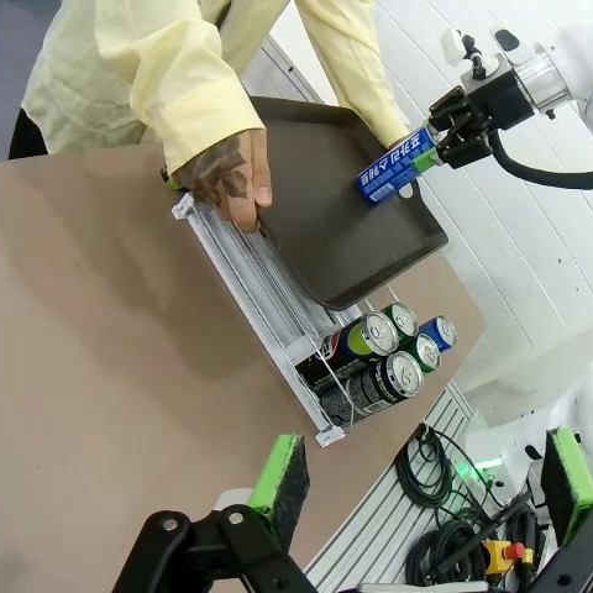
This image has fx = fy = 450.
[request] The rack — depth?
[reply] ~61.6 cm
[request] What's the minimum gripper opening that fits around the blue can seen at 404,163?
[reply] ~5.0 cm
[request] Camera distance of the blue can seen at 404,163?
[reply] ~58.3 cm
